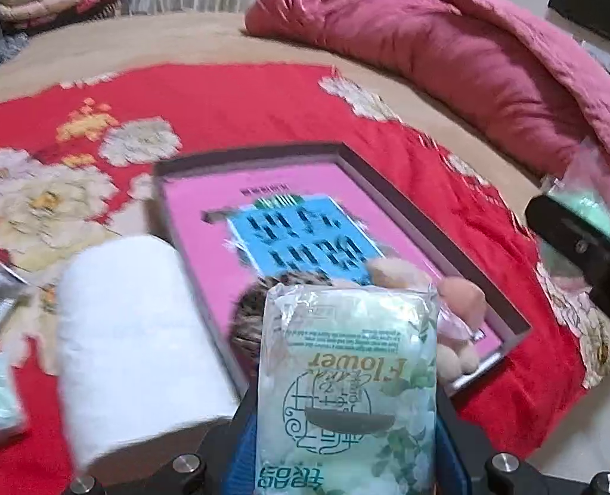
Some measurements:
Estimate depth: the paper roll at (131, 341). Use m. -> 0.15 m.
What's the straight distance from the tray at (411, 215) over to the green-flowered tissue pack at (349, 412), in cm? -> 29 cm.
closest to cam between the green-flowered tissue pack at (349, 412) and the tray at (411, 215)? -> The green-flowered tissue pack.
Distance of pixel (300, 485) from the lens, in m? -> 0.08 m.
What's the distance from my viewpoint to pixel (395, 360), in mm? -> 96 mm.
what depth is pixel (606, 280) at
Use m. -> 0.08 m.
